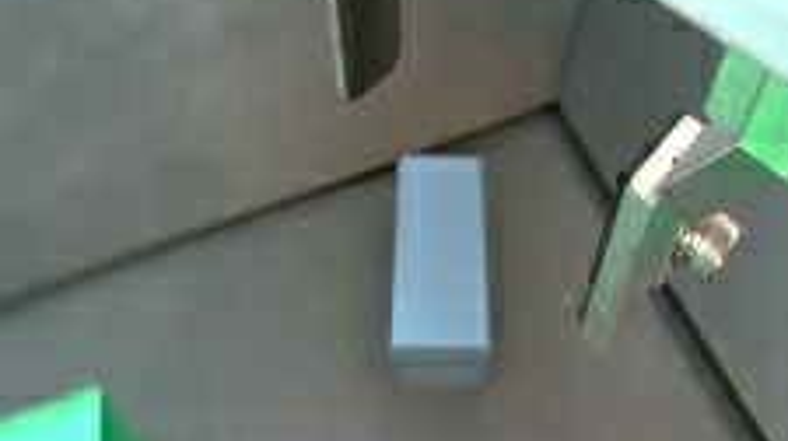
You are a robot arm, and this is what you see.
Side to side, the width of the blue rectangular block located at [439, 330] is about 48 millimetres.
